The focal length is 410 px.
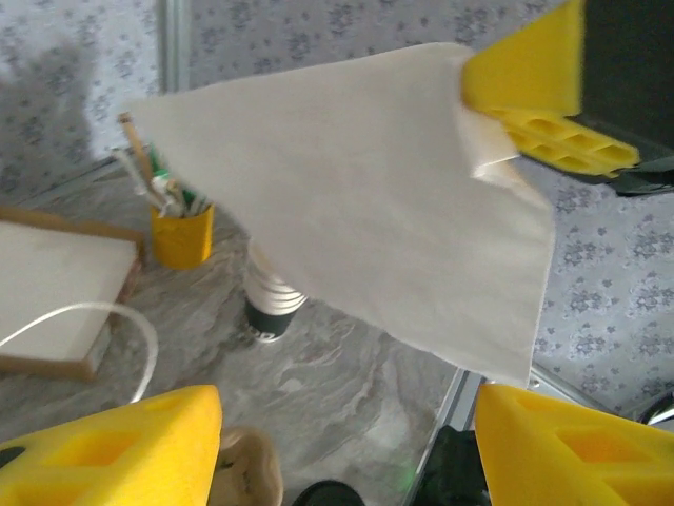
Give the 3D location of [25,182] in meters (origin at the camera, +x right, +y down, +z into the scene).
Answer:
(-0.515, -0.115, 0.665)

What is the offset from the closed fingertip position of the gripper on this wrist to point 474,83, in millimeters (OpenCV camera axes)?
(44, -93, 46)

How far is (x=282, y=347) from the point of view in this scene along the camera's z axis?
0.618m

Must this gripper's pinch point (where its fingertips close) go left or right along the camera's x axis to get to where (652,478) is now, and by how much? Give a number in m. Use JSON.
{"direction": "right", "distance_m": 0.041}

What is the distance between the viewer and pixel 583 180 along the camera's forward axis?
16.6 cm

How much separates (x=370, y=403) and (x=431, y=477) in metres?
0.125

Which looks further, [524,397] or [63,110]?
[63,110]

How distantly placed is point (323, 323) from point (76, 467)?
61.4 centimetres

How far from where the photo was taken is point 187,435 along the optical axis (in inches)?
2.99

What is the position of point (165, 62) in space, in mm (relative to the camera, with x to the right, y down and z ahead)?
(-326, -353, 757)

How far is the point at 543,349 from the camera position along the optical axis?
2.346ft

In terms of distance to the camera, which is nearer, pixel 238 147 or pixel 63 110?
pixel 238 147

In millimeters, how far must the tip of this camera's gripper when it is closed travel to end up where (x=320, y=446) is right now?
497

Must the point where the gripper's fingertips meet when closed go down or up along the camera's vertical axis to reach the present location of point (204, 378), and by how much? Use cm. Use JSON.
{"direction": "down", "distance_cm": 13.4}

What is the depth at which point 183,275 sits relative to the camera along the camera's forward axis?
652 millimetres

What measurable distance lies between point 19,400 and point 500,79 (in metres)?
0.594

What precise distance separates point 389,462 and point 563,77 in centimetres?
54.4

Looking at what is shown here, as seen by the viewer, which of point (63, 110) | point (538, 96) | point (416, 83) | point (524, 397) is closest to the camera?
point (524, 397)

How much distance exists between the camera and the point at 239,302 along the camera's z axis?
64.8 centimetres

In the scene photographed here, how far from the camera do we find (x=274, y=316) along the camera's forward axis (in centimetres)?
54.9

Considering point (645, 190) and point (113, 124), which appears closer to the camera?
point (645, 190)

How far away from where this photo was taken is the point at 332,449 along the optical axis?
0.540m

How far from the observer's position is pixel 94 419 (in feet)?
0.239

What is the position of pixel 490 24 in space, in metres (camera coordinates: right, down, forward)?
(0.183, -0.282, 0.505)

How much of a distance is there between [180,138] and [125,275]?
456 mm

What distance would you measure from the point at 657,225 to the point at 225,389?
1.987ft

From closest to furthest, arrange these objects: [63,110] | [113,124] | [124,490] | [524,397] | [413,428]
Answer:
[124,490], [524,397], [413,428], [63,110], [113,124]
